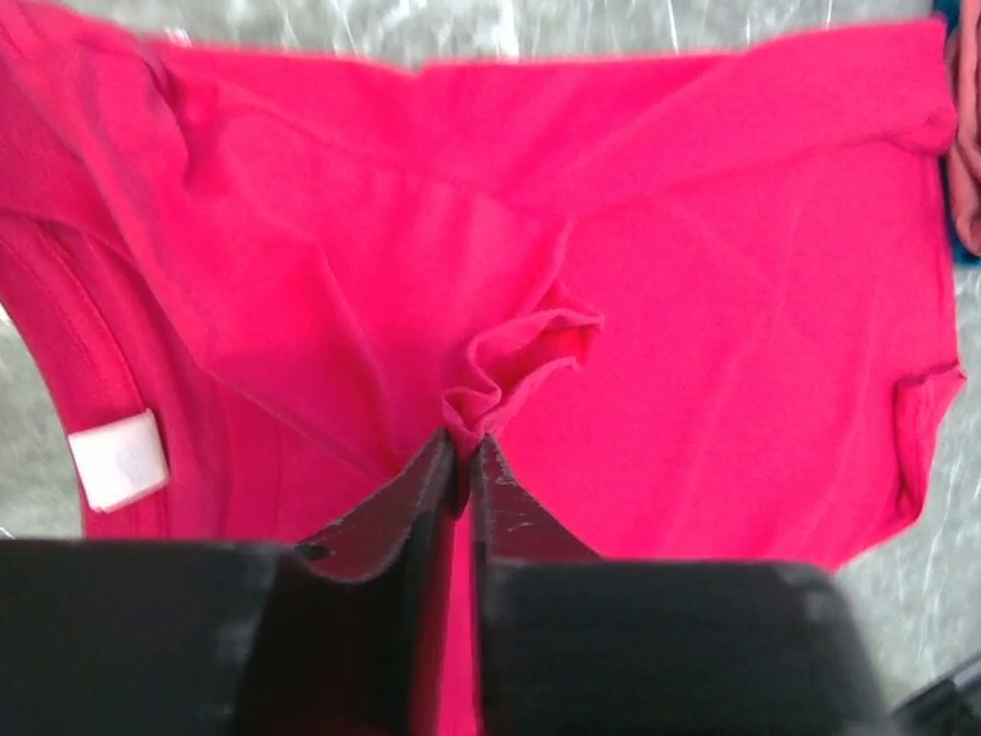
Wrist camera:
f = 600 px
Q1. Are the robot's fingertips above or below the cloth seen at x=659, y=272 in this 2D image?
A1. Below

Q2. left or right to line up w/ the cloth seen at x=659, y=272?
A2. Right

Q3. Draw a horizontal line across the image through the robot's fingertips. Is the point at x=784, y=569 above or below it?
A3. Below

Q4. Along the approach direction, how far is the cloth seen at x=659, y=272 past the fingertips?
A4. Approximately 17.3 centimetres

